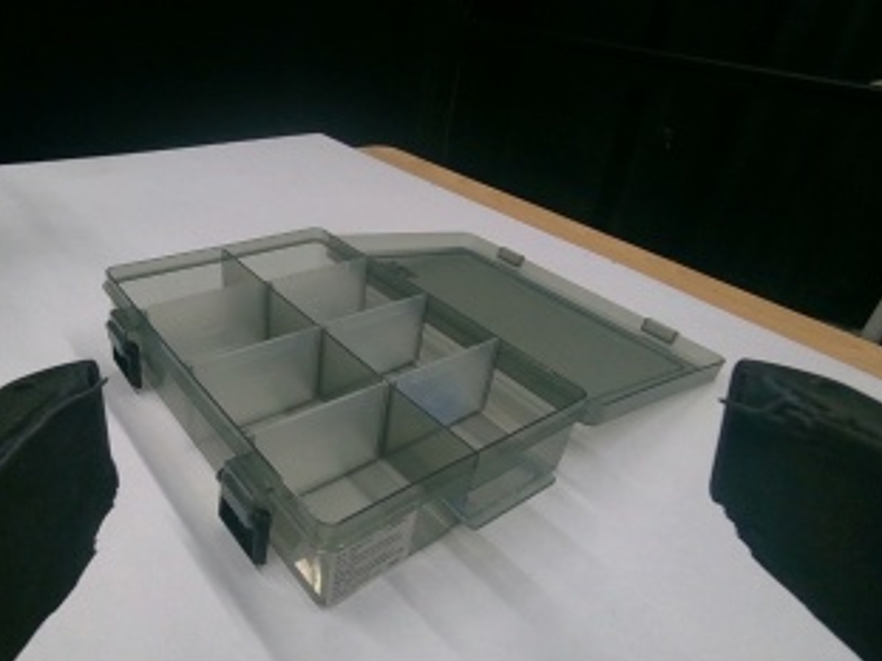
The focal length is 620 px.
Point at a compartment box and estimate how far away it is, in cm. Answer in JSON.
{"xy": [355, 395], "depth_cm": 23.0}
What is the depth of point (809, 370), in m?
0.35
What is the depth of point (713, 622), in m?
0.21
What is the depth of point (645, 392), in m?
0.29
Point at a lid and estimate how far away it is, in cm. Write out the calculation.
Position in the image: (608, 347)
Edges: (351, 236), (668, 395)
Size in pixels = sqrt((668 - 351)^2 + (395 - 236)^2) = 355 px
True size ≈ 20.5 cm
Depth = focal length * true size / size in pixels = 620 * 20.5 / 355 = 35.8 cm
